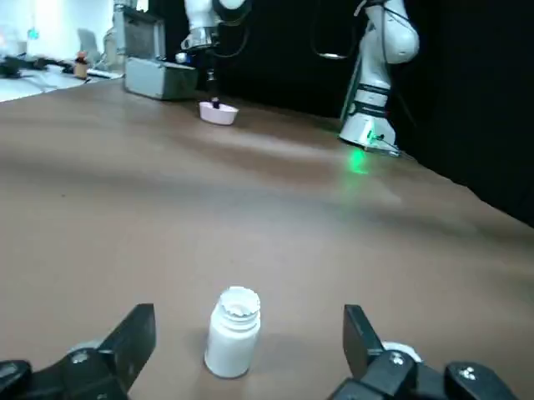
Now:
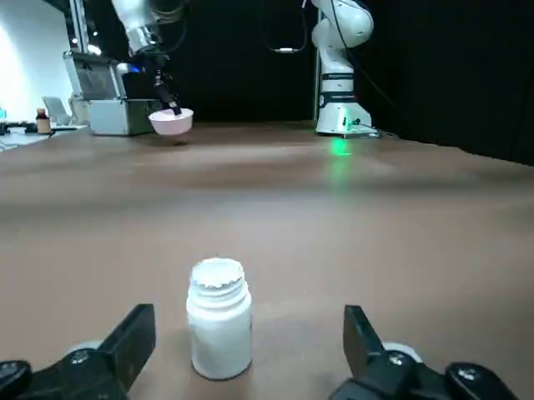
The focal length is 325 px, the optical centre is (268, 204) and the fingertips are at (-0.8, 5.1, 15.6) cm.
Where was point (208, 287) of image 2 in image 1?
[231, 313]
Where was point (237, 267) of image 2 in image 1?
[255, 300]
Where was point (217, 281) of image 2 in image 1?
[239, 309]
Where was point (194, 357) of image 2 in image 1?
[207, 357]
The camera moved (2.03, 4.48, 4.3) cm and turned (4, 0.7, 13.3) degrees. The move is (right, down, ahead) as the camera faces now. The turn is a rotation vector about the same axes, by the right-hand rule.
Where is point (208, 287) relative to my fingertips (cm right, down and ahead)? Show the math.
Match in image 1: (231, 313)
Lens distortion: small
Without the rotation = (231, 313) rotated by (-4, -0.7, -13.3) degrees = (255, 345)
Shift in y = 345 - 287 = 58 px
Pixels from centre = 345 - 204 = 141 px
Depth = (focal length * move down - pixels from centre * move ahead) / shift = (325 * 4.48 - 141 * 4.3) / 58 = (1456 - 606.3) / 58 = 849.7 / 58 = 14.7 cm
Right of the camera = (x - centre x) * depth / focal length = (208 - 268) * 14.7 / 325 = -2.7 cm
Down from the camera = (y - centre y) * depth / focal length = (287 - 204) * 14.7 / 325 = 3.8 cm
From the fingertips = (right, down, depth) - fingertips = (-2.7, 3.8, 14.7) - (-0.8, 5.1, 15.6) = (-1.9, -1.3, -0.9) cm
Between the fingers? maybe
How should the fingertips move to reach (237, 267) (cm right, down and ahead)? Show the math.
Match in image 1: (255, 300)
Lens distortion: small
Without the rotation = (255, 300) rotated by (-4, -0.7, -13.3) degrees = (276, 326)
Shift in y = 326 - 267 = 59 px
Pixels from centre = 326 - 204 = 122 px
Depth = (focal length * move down - pixels from centre * move ahead) / shift = (325 * 4.48 - 122 * 4.3) / 59 = (1456 - 524.6) / 59 = 931.4 / 59 = 15.8 cm
Right of the camera = (x - centre x) * depth / focal length = (237 - 268) * 15.8 / 325 = -1.5 cm
Down from the camera = (y - centre y) * depth / focal length = (267 - 204) * 15.8 / 325 = 3.1 cm
From the fingertips = (right, down, depth) - fingertips = (-1.5, 3.1, 15.8) - (-0.8, 5.1, 15.6) = (-0.7, -2.0, 0.2) cm
Between the fingers? no
